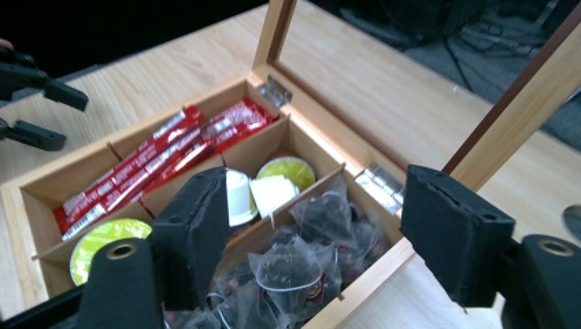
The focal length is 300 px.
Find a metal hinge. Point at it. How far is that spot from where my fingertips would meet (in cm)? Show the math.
Where the fingertips would meet: pixel (313, 181), depth: about 11.2 cm
Metal hinge: pixel (380, 184), depth: about 22.0 cm
Forward = object depth - fingertip depth = 22.0 - 11.2 = 10.8 cm
Right of the fingertips: about 5.8 cm
Down from the fingertips: about 0.8 cm
Distance = sqrt(forward^2 + right^2 + down^2) = sqrt(10.8^2 + 5.8^2 + 0.8^2) = 12.3 cm
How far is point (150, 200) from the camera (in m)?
0.222
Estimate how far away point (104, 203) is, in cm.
23.3
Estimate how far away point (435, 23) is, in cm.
142.7
